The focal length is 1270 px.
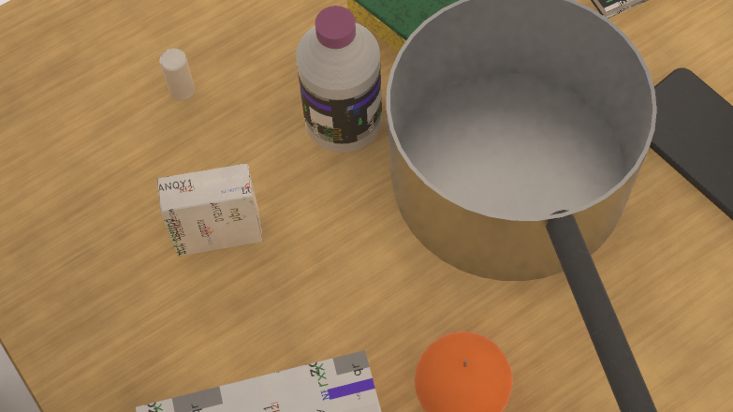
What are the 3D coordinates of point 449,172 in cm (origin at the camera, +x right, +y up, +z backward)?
(6.8, 2.7, -104.3)

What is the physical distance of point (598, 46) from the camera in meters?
1.002

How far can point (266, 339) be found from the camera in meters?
0.987

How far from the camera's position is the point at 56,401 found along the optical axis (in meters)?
0.970

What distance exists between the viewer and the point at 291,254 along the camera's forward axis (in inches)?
40.12

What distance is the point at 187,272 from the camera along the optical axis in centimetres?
101.5

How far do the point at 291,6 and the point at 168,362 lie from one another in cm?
34.2

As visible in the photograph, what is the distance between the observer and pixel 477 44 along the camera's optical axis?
1.042 meters

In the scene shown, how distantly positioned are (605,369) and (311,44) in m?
0.332

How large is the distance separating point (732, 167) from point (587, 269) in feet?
0.756

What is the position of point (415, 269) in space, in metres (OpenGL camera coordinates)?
(0.039, -0.050, -1.010)

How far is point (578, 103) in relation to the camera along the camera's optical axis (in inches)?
42.10

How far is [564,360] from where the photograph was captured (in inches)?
38.29

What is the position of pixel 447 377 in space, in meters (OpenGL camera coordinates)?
(0.058, -0.122, -0.902)

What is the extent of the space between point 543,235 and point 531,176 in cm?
12.4

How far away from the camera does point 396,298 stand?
3.279ft
